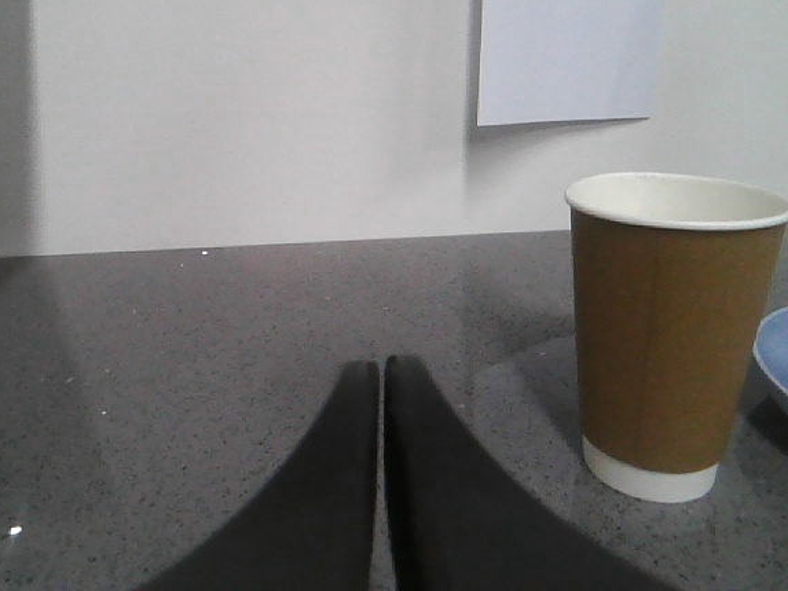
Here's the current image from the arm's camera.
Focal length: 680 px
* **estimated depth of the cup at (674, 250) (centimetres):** 25.2
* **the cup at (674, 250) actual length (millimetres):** 148
